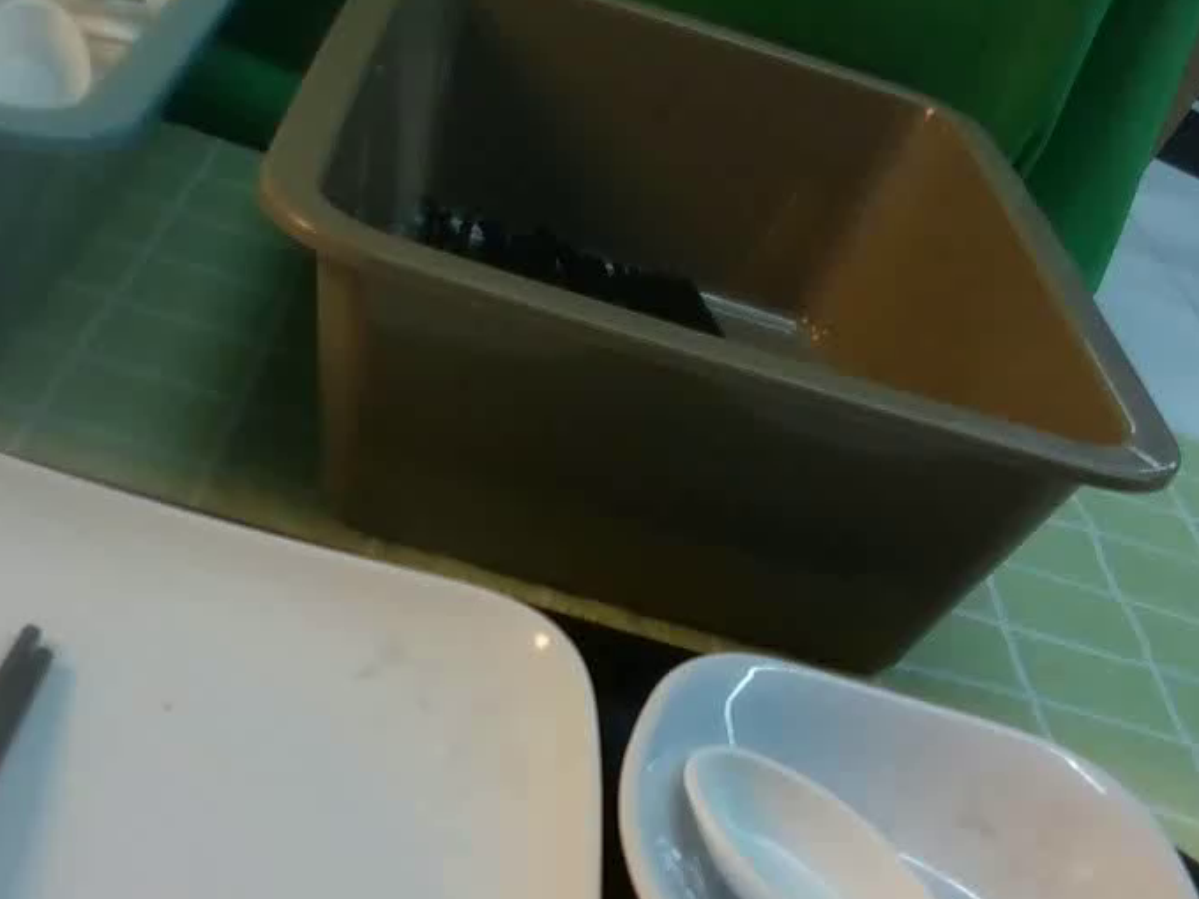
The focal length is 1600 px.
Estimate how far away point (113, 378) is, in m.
0.463
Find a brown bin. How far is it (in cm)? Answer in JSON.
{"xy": [774, 481], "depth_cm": 39.5}
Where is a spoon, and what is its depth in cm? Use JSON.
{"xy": [820, 878], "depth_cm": 34.5}
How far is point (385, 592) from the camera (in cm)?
37.5
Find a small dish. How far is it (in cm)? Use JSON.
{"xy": [1056, 875], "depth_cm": 36.7}
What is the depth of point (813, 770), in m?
0.366
